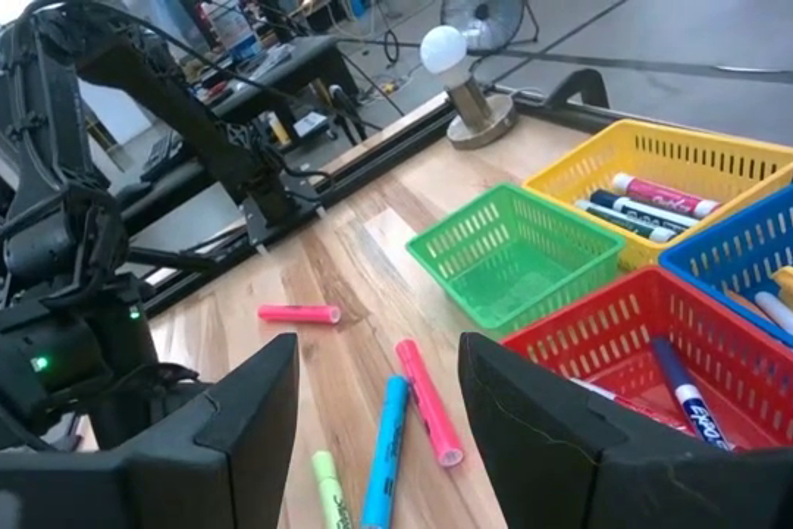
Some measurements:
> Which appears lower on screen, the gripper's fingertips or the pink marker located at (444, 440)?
the pink marker located at (444, 440)
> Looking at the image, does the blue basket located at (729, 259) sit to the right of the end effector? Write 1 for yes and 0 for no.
1
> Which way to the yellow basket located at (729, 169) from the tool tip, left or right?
right
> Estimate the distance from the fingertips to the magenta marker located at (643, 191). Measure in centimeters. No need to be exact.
39
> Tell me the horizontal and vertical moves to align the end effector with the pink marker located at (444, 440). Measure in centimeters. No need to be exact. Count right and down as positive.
(+6, +17)
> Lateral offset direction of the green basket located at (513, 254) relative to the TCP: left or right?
right
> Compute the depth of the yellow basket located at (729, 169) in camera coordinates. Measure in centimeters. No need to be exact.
35
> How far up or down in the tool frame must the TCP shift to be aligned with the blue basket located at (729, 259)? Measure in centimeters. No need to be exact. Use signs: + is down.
+4
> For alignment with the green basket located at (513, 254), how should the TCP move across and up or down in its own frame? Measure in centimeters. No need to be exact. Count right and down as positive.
(+16, +9)
